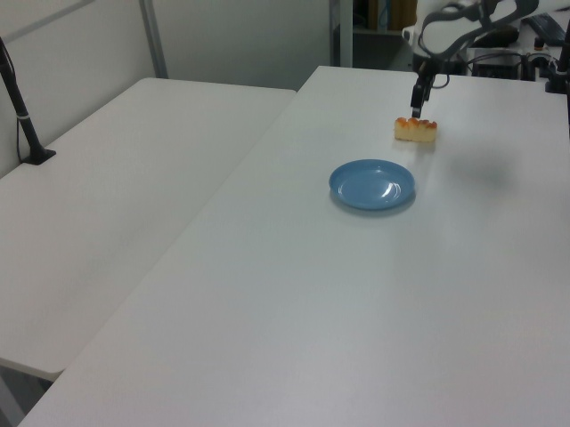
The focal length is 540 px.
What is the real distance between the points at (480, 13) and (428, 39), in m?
0.121
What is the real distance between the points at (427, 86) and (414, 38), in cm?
13.2
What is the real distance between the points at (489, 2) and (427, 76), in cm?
30.4
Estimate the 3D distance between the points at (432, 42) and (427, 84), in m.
0.226
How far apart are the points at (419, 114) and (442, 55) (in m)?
0.255
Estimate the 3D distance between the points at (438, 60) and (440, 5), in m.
0.140
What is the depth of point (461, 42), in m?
1.116
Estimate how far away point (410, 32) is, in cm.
132.0
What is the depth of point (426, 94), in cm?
136.8
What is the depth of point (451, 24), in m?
1.107
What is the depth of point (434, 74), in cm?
133.1
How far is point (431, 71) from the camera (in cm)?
132.4
